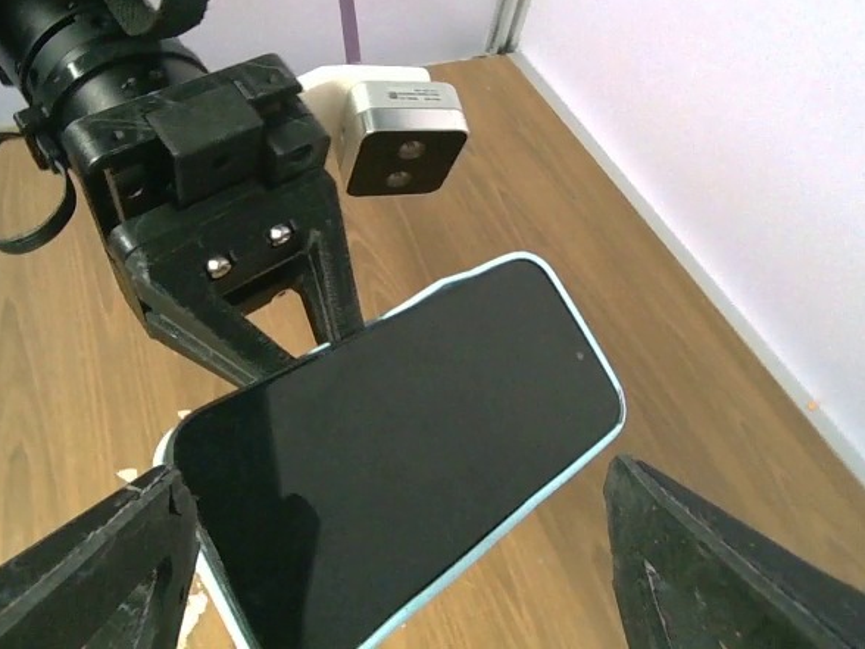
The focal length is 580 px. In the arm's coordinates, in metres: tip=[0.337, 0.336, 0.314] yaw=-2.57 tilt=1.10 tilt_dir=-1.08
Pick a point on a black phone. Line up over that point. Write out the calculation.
Black phone: pixel (352, 480)
Where the gripper would land: (365, 576)
Error right in the picture ≈ -0.005 m
Error up in the picture ≈ 0.023 m
Picture right, in the arm's axes = (cos(yaw), sin(yaw)) = (cos(-2.57), sin(-2.57)) = (-0.841, -0.541)
Picture up, in the arm's axes = (-sin(yaw), cos(yaw)) = (0.541, -0.841)
Move = error right · picture right + error up · picture up = -0.005 · (-0.841, -0.541) + 0.023 · (0.541, -0.841) = (0.017, -0.017) m
New position = tip + move = (0.337, 0.336) + (0.017, -0.017) = (0.354, 0.319) m
Distance to move = √(0.017² + (-0.017)²) = 0.024 m
Lined up before the move (within 0.02 m)? 0.024 ≥ 0.02, so no
